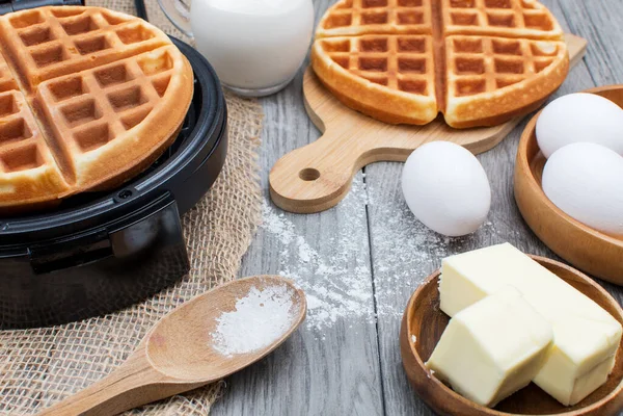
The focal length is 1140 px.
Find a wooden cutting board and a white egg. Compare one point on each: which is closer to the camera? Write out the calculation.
Wooden cutting board: at (362, 147), depth: about 72.5 cm
White egg: at (447, 188), depth: about 63.7 cm
Compare the depths: 63.7 < 72.5
Answer: white egg
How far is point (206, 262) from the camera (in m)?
0.651
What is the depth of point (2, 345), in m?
0.603
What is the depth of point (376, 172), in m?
0.727
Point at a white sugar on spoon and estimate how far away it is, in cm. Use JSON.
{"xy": [254, 320], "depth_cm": 60.4}
